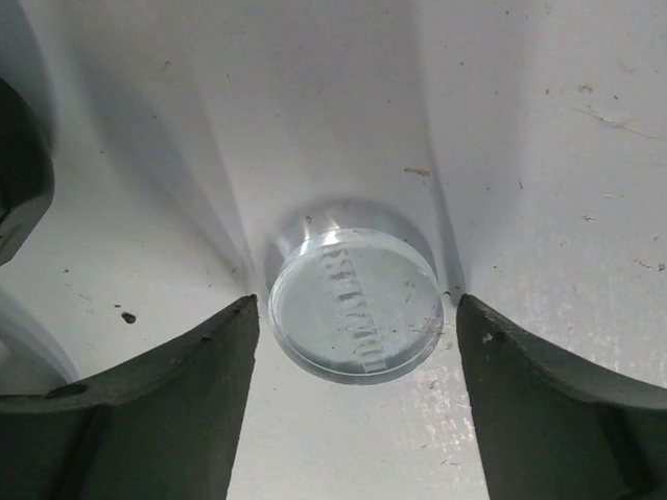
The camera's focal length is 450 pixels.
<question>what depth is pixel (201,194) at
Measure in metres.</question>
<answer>0.141 m</answer>
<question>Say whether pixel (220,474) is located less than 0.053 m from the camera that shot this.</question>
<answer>no</answer>
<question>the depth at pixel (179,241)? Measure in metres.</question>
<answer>0.150 m</answer>
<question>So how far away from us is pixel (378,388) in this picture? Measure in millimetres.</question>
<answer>172 mm</answer>
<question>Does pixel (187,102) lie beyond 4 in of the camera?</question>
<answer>yes</answer>
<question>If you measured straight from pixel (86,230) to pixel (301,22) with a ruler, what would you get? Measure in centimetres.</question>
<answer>9.6 cm</answer>
